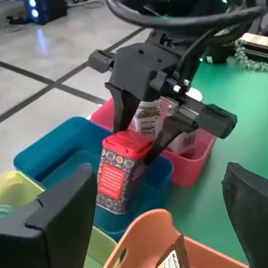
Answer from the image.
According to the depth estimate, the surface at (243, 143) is 49 cm from the camera.
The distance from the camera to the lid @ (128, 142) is 31 cm.
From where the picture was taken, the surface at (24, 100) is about 215 cm away.
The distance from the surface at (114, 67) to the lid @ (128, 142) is 9 cm.
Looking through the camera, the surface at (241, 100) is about 59 cm away.
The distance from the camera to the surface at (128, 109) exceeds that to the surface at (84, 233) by 23 cm.
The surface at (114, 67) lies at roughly 29 cm from the camera.
